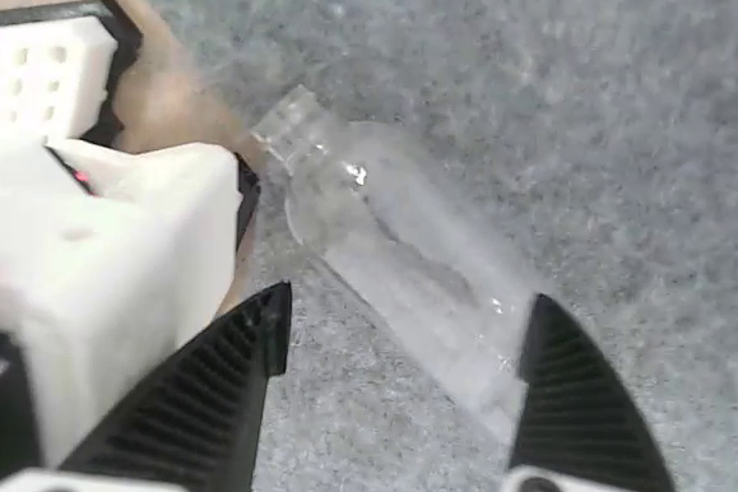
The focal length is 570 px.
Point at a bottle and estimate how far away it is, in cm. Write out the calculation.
Location: (372, 205)
Edge pixels: (364, 300), (469, 201)
Span in the image = sqrt((469 - 364)^2 + (300 - 201)^2) = 144 px
Actual span: about 4.8 cm
Depth = focal length * actual span / span in the image = 570 * 4.8 / 144 = 19.0 cm
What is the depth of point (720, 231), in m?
0.168
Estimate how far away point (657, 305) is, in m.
0.180
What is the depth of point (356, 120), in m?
0.167
